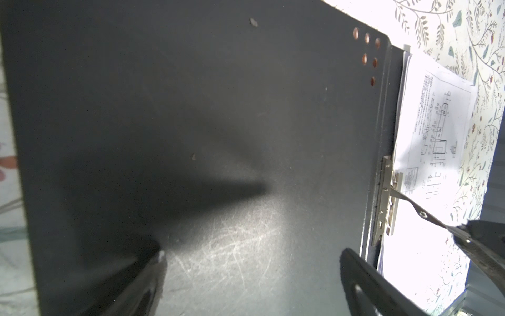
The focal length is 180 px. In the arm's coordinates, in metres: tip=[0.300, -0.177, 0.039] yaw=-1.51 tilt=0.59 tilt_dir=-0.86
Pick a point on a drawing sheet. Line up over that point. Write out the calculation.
Drawing sheet: pixel (439, 97)
Spot straight below the gripper: (234, 238)
Error right in the image ≈ 0.289 m
Error up in the image ≈ 0.108 m
Image right, in the arm's axes = (cos(yaw), sin(yaw)) = (cos(-1.51), sin(-1.51)) = (0.061, -0.998)
Image up, in the arm's axes = (-sin(yaw), cos(yaw)) = (0.998, 0.061)
Move = error right · image right + error up · image up = 0.289 · (0.061, -0.998) + 0.108 · (0.998, 0.061) = (0.125, -0.282) m
Target = tip + move = (0.300, -0.177) + (0.125, -0.282) = (0.425, -0.459) m
Length of the move = √(0.125² + (-0.282)²) = 0.308 m
Lined up before moving (within 0.02 m)? 0.308 ≥ 0.02, so no
